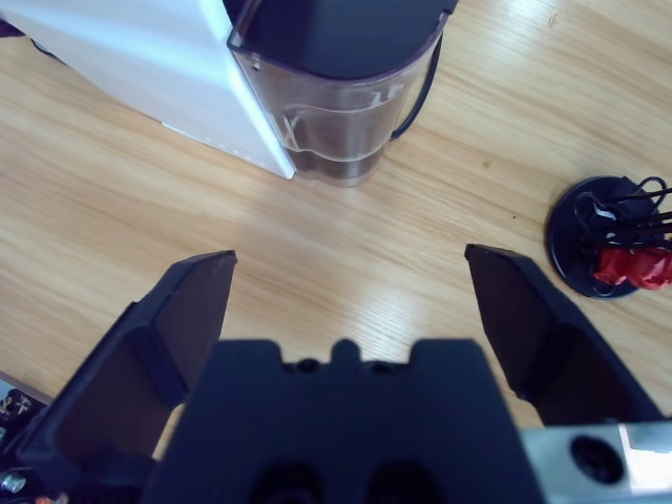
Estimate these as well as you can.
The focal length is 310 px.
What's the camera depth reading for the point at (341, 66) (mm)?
~113 mm
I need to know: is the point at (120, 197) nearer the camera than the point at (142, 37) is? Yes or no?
no
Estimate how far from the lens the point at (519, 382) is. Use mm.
~91 mm
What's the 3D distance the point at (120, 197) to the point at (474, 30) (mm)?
~355 mm
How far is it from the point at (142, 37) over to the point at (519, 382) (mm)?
~191 mm
